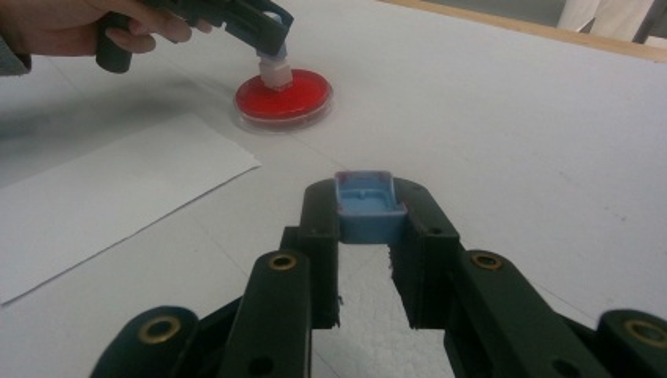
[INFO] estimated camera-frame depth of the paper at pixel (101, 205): 8.3 inches
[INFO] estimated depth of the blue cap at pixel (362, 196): 4.1 inches
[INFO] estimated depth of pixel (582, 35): 16.0 inches
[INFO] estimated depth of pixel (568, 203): 7.5 inches
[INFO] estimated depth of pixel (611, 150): 8.8 inches
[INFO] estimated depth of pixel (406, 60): 13.4 inches
